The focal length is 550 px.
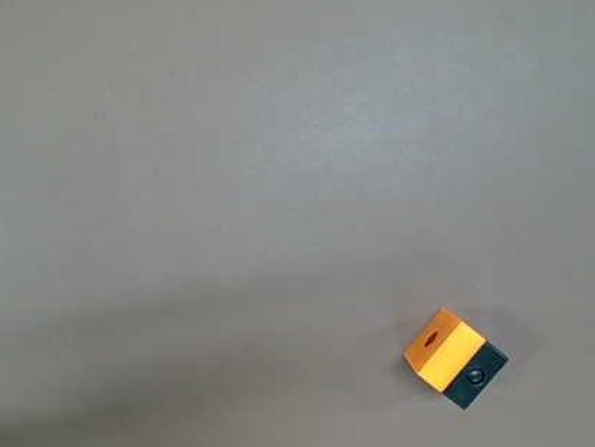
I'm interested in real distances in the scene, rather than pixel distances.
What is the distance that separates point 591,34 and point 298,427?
0.542 meters

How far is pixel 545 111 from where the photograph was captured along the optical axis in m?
0.616

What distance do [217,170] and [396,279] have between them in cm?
23.6

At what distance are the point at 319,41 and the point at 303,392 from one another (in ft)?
1.290

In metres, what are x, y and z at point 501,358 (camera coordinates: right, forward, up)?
(0.209, 0.560, -0.138)

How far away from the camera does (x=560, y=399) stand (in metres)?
0.640

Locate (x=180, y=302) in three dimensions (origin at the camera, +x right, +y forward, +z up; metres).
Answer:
(-0.135, 0.626, -0.091)

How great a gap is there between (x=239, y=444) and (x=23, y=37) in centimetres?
52.1

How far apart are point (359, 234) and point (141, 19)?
332 millimetres

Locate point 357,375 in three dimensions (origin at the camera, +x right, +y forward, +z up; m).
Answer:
(0.071, 0.634, -0.178)

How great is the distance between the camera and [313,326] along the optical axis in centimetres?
63.0

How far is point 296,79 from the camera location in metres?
0.611

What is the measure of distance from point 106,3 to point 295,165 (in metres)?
0.267

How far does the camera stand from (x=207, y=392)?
634 mm

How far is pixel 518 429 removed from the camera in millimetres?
642

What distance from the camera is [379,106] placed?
614mm

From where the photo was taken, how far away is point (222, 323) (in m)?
0.628

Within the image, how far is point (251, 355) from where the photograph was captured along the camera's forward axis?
631mm
